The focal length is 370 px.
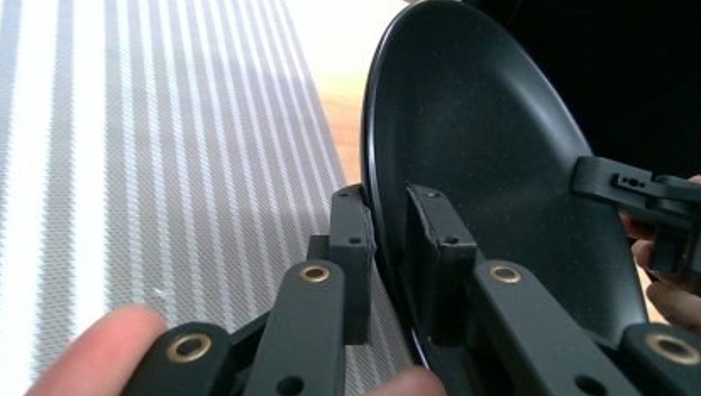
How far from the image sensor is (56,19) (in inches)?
8.13

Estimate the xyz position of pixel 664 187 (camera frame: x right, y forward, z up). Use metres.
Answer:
(0.179, 0.206, 0.006)

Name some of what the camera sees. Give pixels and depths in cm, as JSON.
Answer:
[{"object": "thin lip", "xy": [386, 247], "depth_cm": 9.2}]

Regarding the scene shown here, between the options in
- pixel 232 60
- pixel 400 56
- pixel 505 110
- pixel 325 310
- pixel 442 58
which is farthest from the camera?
pixel 232 60

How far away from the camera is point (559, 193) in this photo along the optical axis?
0.708ft

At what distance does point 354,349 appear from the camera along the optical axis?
0.208m

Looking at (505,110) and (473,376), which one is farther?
(505,110)

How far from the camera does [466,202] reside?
0.590ft

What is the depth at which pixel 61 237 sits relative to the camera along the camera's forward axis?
0.158 meters

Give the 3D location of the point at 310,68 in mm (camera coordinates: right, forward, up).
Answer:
(-34, 317, 112)

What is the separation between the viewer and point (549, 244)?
0.200m

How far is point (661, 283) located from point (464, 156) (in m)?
0.185

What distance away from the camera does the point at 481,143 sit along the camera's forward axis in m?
0.197

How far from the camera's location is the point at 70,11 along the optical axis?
0.214 metres

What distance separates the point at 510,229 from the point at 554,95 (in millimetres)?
99

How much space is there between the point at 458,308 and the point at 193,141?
0.623 feet

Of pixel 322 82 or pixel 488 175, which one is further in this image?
pixel 322 82

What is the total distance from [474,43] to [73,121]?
215mm
